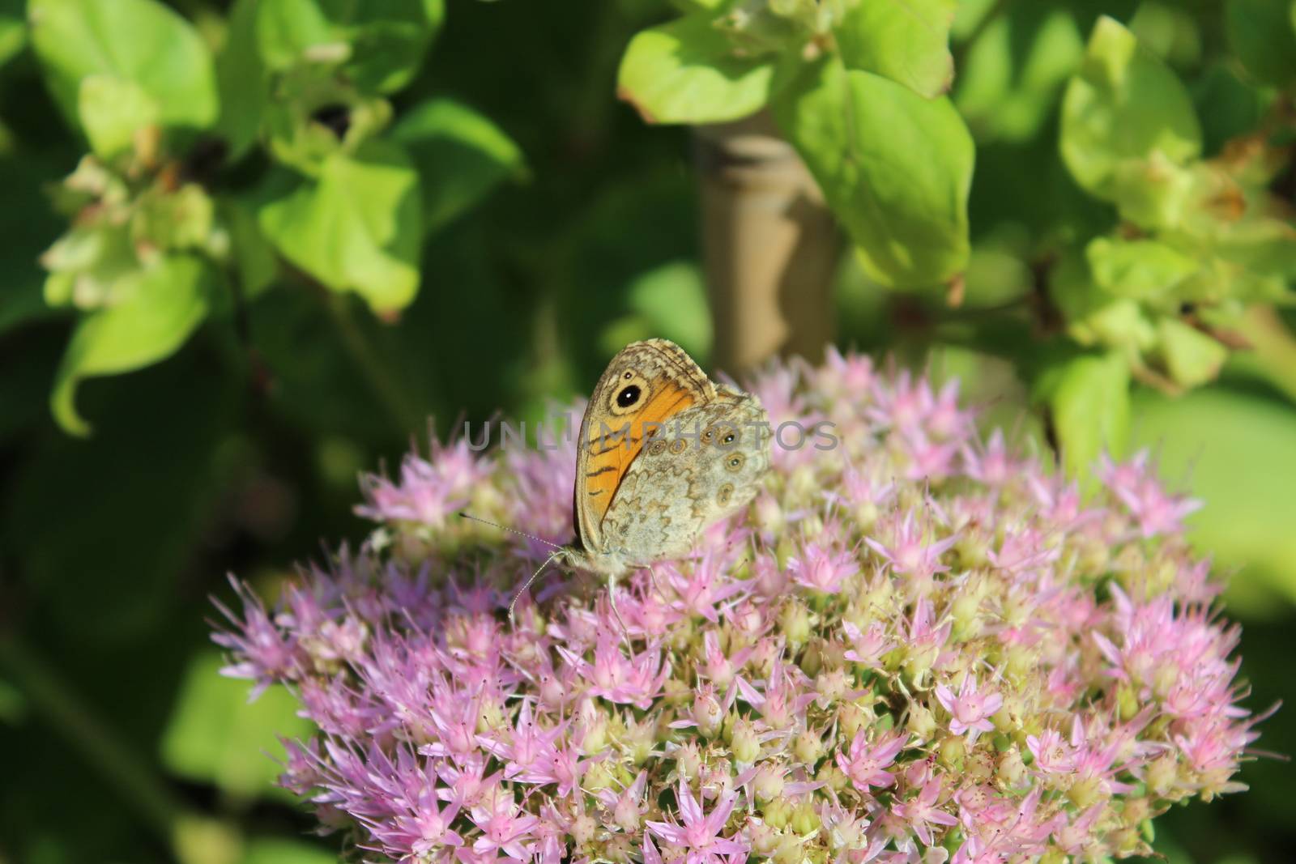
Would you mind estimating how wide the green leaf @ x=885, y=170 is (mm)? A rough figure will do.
17 mm.
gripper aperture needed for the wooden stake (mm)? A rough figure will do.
16 mm.
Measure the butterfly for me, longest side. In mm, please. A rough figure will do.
34 mm.
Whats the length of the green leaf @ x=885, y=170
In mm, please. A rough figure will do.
27 mm.
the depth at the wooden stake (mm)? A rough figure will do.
227 mm.
